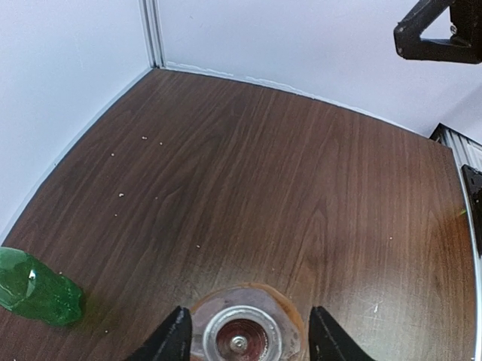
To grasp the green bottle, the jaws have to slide left.
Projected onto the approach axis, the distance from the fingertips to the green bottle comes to 48 mm.
